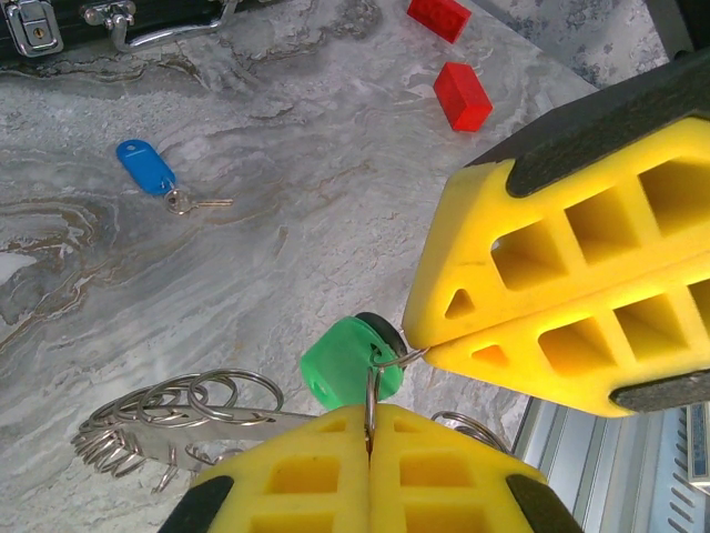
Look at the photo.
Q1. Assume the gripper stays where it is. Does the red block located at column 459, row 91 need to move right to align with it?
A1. No.

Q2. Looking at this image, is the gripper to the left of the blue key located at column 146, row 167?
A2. No.

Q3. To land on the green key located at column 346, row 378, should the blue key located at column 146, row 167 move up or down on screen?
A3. Down.

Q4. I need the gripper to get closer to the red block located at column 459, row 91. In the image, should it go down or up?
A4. Up.

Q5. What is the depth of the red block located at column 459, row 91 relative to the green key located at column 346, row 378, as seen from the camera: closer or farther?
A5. Farther.

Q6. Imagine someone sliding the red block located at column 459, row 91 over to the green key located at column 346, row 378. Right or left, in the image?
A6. Left.

